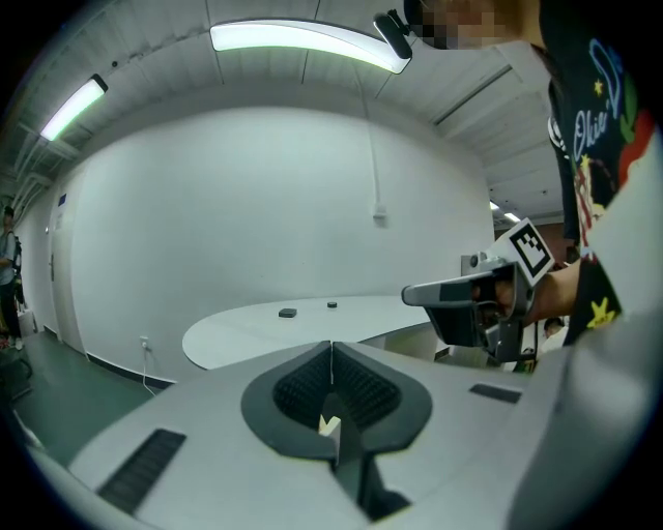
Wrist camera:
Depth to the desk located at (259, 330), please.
Depth: 500 millimeters.
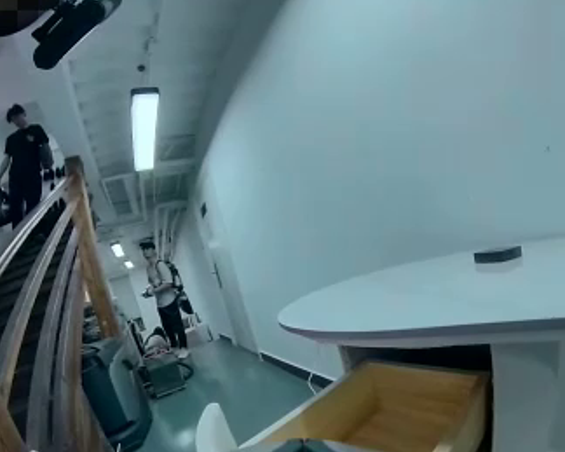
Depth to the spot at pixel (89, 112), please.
Depth: 2220 millimeters.
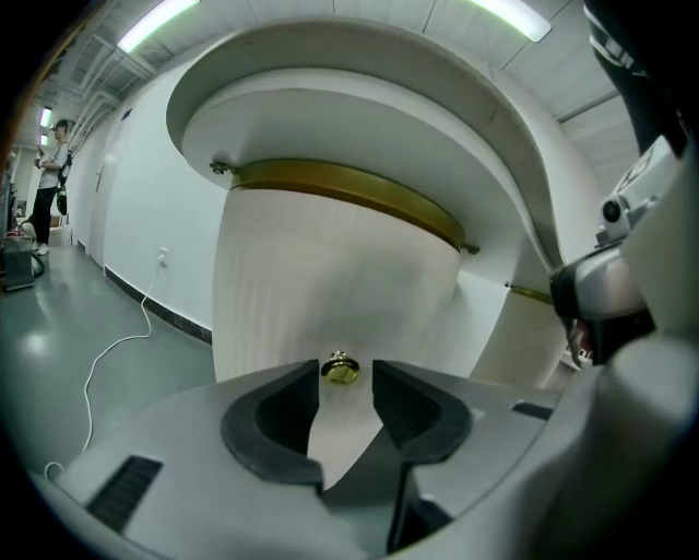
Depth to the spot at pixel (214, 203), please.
Depth: 617 millimeters.
